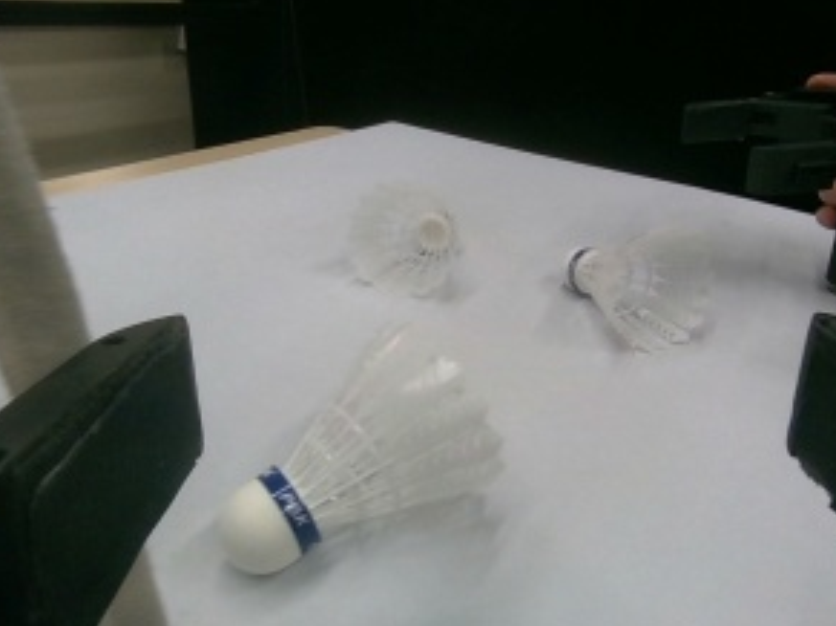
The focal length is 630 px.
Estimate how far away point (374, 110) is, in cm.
129.2
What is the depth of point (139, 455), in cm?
7.4
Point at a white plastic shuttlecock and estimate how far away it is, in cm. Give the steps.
Location: (395, 452)
Edges: (240, 489), (468, 395)
Size in pixels = √((468 - 240)² + (489 - 395)²) = 247 px
True size ≈ 7.0 cm
Depth = focal length · true size / size in pixels = 630 · 7.0 / 247 = 17.9 cm
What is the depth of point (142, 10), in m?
1.345
